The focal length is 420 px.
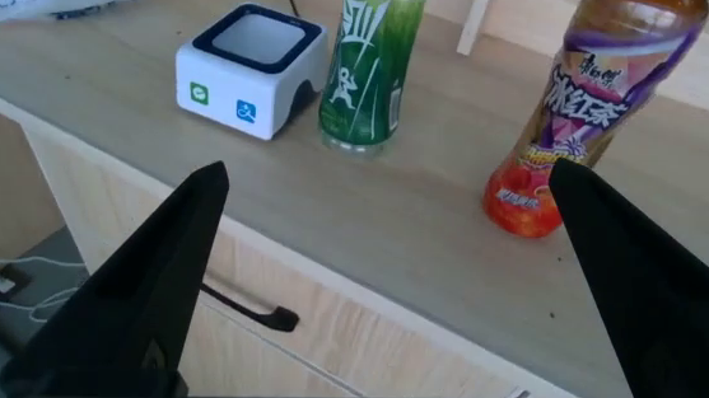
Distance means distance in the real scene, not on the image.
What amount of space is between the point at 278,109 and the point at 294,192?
0.230 ft

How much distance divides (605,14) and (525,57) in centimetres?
35.4

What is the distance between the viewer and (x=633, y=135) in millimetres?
471

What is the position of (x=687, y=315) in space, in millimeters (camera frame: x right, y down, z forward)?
(58, 20, 72)

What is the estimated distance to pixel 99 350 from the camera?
6.5 centimetres

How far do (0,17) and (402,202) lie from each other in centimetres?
43.4

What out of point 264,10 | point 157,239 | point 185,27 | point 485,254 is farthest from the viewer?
point 185,27

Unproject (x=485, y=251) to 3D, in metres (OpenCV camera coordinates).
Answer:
(0.098, 0.039, 0.316)

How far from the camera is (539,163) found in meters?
0.286

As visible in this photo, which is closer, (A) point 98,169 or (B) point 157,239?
(B) point 157,239

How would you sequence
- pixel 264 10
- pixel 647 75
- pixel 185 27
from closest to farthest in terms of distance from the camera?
pixel 647 75 → pixel 264 10 → pixel 185 27

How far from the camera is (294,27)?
1.240ft

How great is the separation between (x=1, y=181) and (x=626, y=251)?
1421mm

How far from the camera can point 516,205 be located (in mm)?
313

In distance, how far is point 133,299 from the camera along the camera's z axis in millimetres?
74

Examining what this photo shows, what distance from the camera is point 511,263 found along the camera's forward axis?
12.24 inches

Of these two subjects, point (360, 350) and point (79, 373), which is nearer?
point (79, 373)

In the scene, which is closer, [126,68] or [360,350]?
[360,350]

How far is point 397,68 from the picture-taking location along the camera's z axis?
311mm

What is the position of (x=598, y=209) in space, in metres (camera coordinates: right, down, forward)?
(0.058, 0.002, 0.099)

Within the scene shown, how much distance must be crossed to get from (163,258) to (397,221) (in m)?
0.248

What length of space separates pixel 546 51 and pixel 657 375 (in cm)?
59.1

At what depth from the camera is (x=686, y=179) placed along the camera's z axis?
1.415 feet
